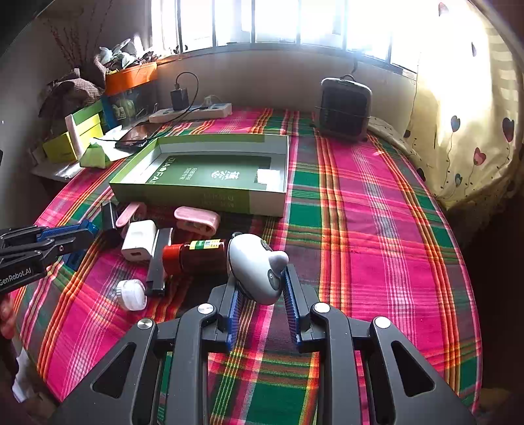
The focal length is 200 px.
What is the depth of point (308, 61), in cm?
44.1
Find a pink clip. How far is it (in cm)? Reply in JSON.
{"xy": [196, 220], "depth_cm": 19.1}
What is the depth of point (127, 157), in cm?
34.8
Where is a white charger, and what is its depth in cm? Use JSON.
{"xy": [140, 240], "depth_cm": 17.4}
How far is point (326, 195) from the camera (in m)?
0.25
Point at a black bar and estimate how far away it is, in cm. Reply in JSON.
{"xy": [159, 261], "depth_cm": 17.0}
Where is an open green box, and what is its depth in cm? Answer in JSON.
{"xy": [196, 199], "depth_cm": 21.8}
